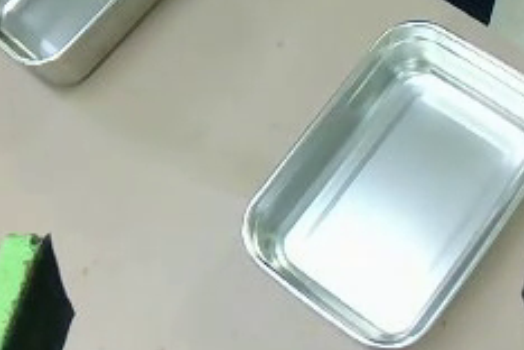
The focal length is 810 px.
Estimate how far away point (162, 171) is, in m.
0.54
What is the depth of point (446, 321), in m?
0.47
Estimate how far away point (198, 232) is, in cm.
51.6
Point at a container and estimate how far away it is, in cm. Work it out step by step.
Location: (395, 191)
Edge pixels: (311, 304), (494, 59)
Size in pixels = sqrt((494 - 311)**2 + (304 - 59)**2) = 306 px
Actual size ~ 18.4 cm
Distance from the camera = focal length * actual size / size in pixels = 810 * 18.4 / 306 = 48.7 cm
